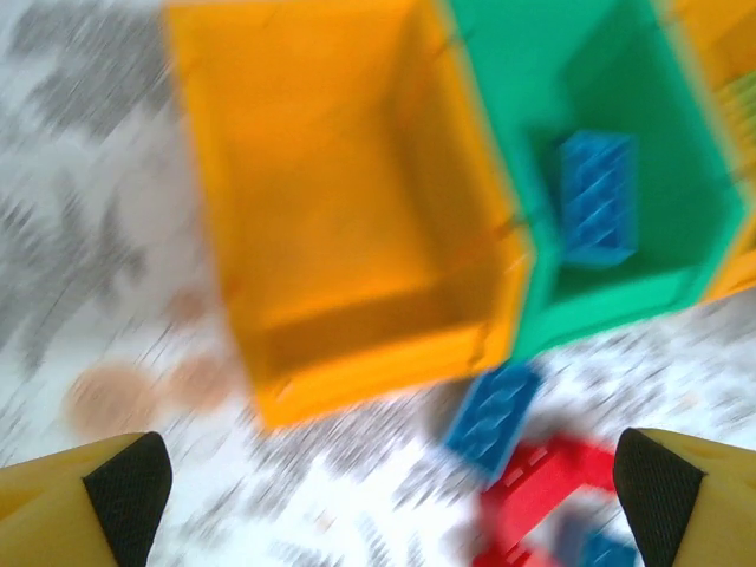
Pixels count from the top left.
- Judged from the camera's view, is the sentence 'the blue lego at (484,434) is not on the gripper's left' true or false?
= true
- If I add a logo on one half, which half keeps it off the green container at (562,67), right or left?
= left
